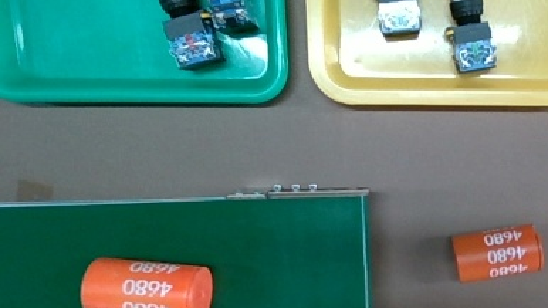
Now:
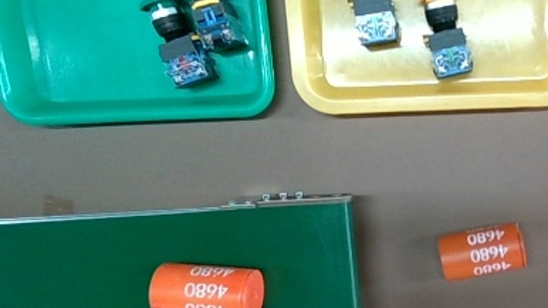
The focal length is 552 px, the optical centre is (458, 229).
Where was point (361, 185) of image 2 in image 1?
[372, 180]
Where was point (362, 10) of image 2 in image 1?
out of view
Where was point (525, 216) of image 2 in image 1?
[540, 218]
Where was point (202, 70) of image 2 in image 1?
[210, 50]
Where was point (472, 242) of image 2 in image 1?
[488, 242]
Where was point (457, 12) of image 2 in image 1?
[483, 6]
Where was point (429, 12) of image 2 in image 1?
[455, 4]
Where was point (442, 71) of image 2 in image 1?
[465, 65]
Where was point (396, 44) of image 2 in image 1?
[416, 36]
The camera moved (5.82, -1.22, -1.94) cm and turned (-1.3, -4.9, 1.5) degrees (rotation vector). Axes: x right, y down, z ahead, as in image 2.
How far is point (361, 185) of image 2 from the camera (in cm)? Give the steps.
In image 1: (372, 180)
Lens distortion: small
Without the rotation = (372, 180) rotated by (1.3, 4.9, -1.5) degrees = (418, 170)
Parallax in x = 418 − 361 = 57 px
Pixels from centre = 418 − 458 = -40 px
Depth = (focal length × move right − pixels from centre × move ahead) / parallax = (552 × 5.82 − (-40) × (-1.94)) / 57 = (3212.64 − 77.6) / 57 = 3135.04 / 57 = 55.0 cm
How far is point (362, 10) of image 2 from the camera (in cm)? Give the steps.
In image 1: out of view, so can't triangulate
Depth ≈ 48.5 cm
